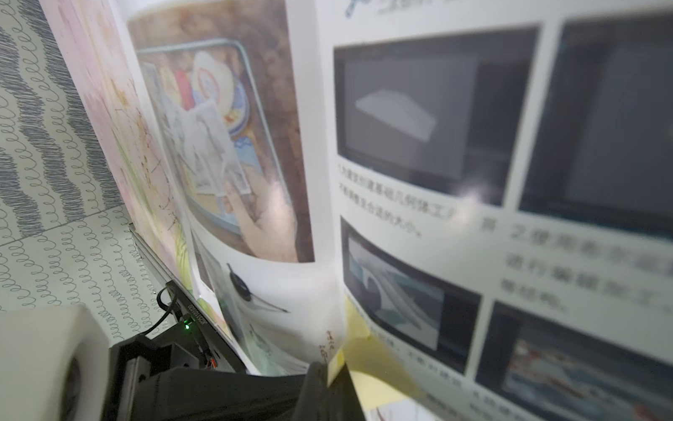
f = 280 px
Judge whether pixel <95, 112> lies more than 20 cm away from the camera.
yes

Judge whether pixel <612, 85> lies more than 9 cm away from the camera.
no

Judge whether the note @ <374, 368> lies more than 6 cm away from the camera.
yes

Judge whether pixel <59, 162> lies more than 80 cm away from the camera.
no

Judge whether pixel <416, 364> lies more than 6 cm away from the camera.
yes

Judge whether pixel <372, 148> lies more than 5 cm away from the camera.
yes

